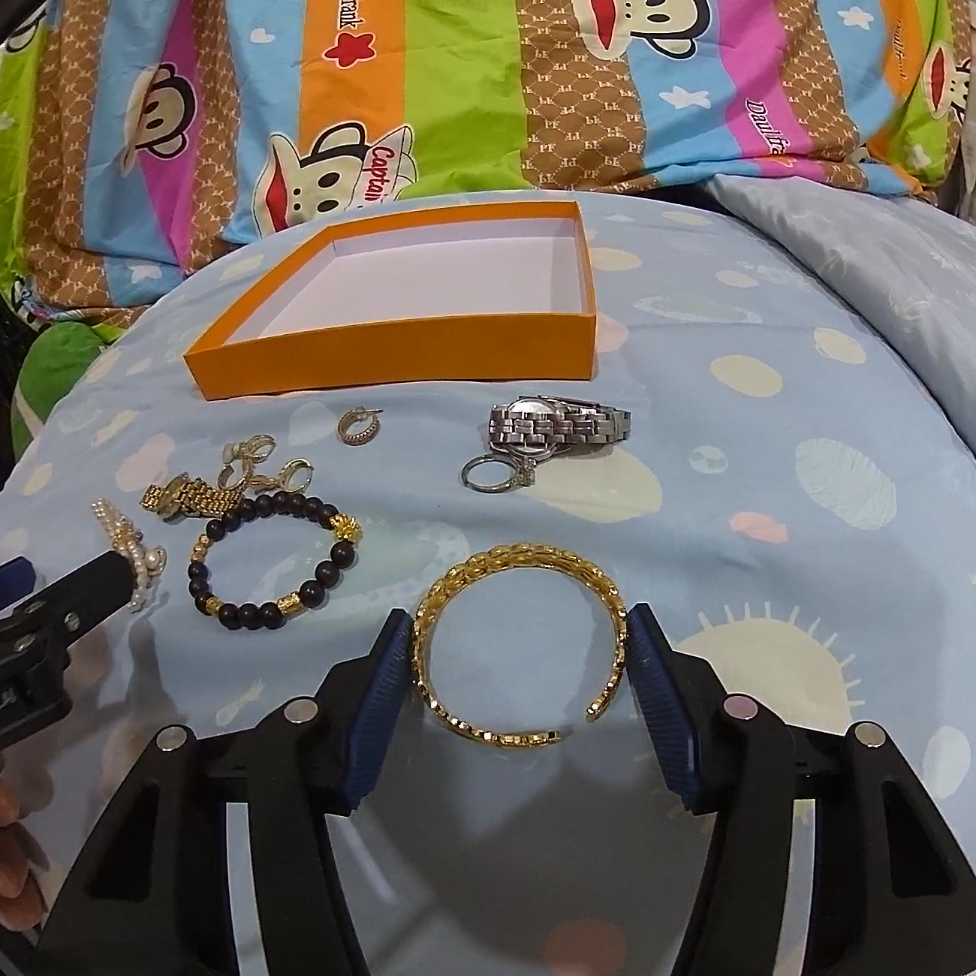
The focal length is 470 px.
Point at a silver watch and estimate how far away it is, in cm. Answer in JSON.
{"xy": [540, 429], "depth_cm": 16.0}
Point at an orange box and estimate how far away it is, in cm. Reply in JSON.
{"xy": [478, 289], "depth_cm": 25.9}
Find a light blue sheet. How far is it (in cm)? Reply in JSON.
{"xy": [811, 533], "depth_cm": 13.4}
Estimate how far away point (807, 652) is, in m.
0.11
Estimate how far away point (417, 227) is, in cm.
31.4
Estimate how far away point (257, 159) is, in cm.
39.4
